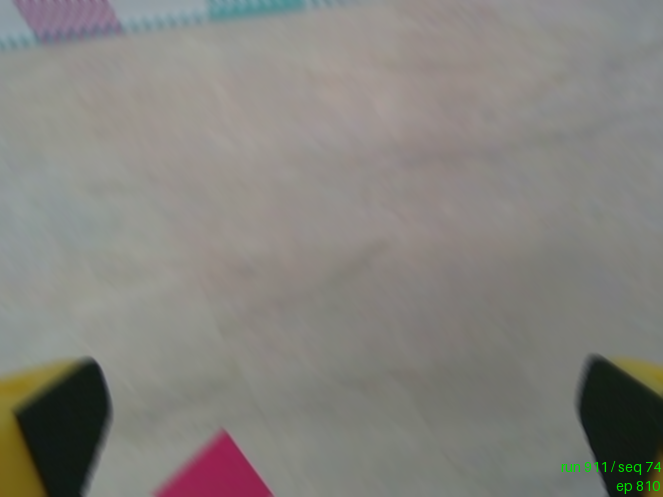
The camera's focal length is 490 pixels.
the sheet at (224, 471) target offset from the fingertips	left: 47 millimeters, down: 114 millimeters and forward: 61 millimeters
